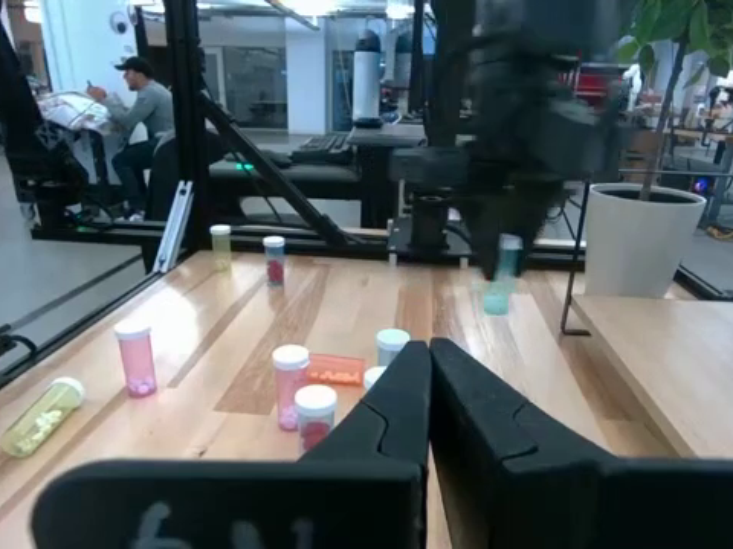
From the camera, how far is the point at 278,372? Use centimeters. Leave out the unit.
37.5

From the camera, how far is the point at 255,25? Use centimeters. Leave out the unit.
372.0

From the camera, how far is the point at 176,397? Use centimeters. Leave out the unit.
43.8

From the camera, how far is the point at 333,505? Use centimeters. Leave out the unit.
3.6

From the camera, how far is the point at 255,87? Use centimeters. Leave out the unit.
386.4

